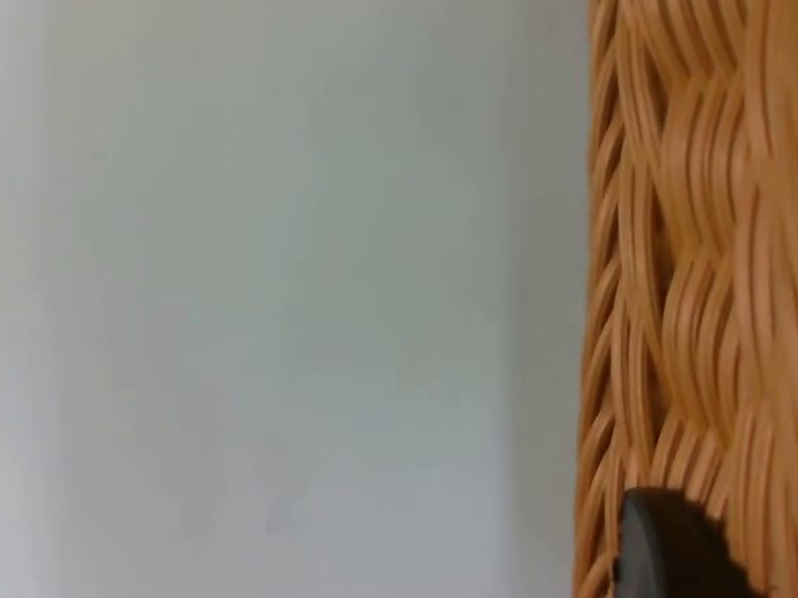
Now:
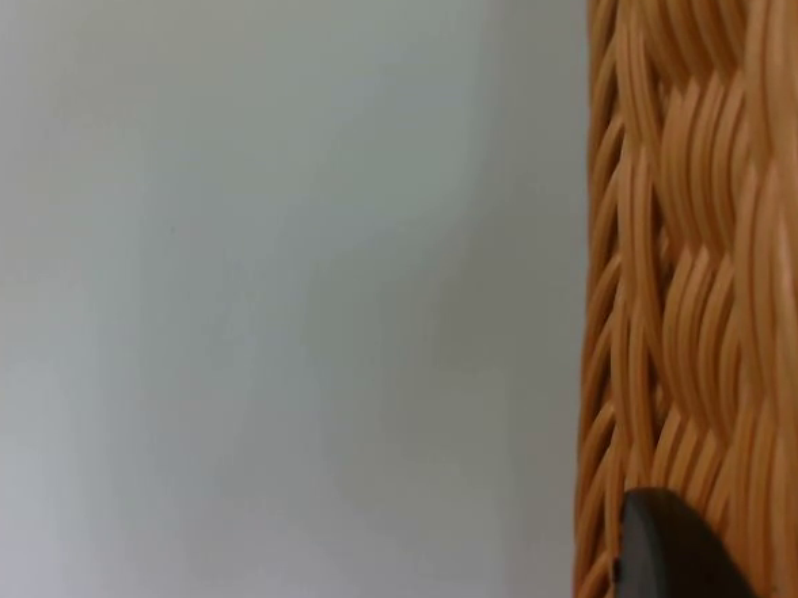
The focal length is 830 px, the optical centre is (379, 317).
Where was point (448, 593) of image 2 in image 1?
[257, 518]
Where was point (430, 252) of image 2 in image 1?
[95, 188]
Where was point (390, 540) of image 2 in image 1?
[167, 493]
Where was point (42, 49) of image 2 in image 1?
out of view
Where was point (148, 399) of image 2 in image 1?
out of view
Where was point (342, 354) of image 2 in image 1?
[30, 334]
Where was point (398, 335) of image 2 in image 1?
[91, 290]
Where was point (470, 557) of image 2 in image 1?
[271, 476]
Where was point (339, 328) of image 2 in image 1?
[15, 309]
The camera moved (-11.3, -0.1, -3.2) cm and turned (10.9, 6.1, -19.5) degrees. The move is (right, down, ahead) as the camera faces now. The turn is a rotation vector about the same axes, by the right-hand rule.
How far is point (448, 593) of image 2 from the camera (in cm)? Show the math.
Match in image 1: (257, 518)
Lens distortion: small
Without the rotation = (257, 518) rotated by (-10.9, -6.1, 19.5) degrees = (61, 626)
Shift in x = 61 - 448 = -387 px
Pixels from centre = 61 - 379 = -318 px
Depth = (focal length * move right - pixels from centre * move ahead) / shift = (830 * (-11.3) - (-318) * (-3.2)) / (-387) = (-9379 - 1017.6) / (-387) = -10396.6 / (-387) = 26.9 cm
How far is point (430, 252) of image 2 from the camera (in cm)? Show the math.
Match in image 1: (95, 188)
Lens distortion: small
Without the rotation = (95, 188) rotated by (-10.9, -6.1, 19.5) degrees = (36, 238)
Shift in x = 36 - 430 = -394 px
Pixels from centre = 36 - 379 = -343 px
Depth = (focal length * move right - pixels from centre * move ahead) / shift = (830 * (-11.3) - (-343) * (-3.2)) / (-394) = (-9379 - 1097.6) / (-394) = -10476.6 / (-394) = 26.6 cm
